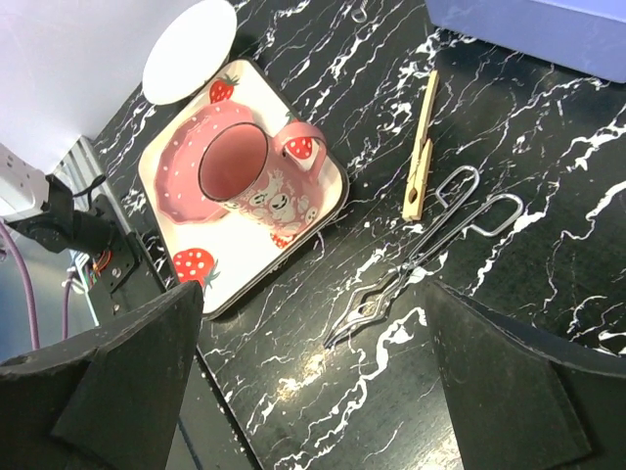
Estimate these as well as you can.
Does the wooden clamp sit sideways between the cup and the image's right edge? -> yes
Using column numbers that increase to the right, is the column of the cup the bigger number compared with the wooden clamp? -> no
